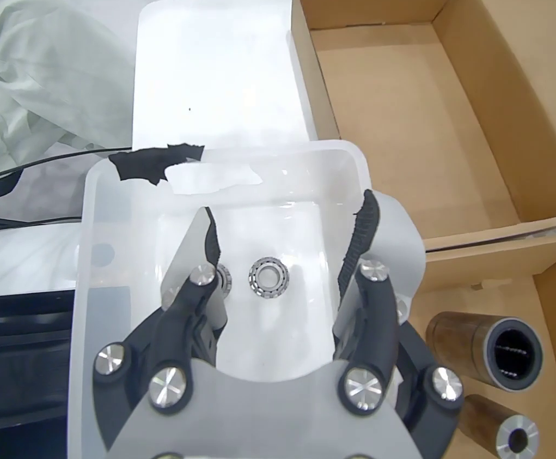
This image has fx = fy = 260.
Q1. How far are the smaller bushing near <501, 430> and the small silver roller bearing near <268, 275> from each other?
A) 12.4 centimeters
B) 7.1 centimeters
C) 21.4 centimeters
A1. C

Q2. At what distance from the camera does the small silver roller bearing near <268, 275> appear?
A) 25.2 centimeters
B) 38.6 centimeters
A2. A

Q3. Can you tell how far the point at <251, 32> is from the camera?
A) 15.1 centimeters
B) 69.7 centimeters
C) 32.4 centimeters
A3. C

